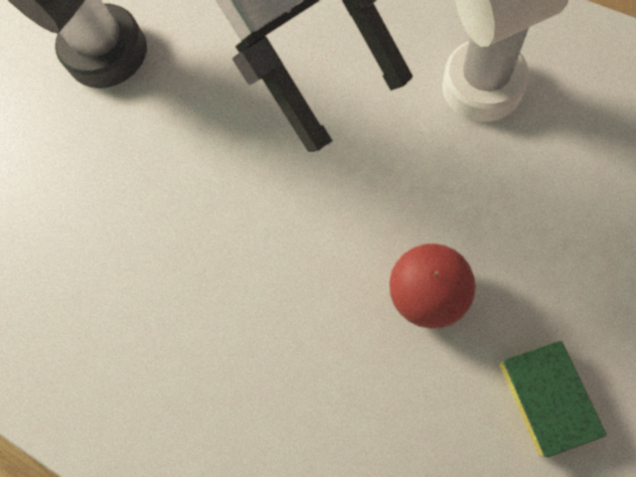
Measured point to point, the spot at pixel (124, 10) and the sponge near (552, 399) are 63 centimeters apart.
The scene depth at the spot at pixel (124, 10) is 70 centimeters.
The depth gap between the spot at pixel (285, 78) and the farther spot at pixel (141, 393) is 15 centimeters.
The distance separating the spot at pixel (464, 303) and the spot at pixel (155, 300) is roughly 32 centimeters.
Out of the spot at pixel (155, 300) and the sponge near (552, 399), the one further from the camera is the spot at pixel (155, 300).
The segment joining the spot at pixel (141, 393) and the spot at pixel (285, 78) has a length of 35 centimeters.
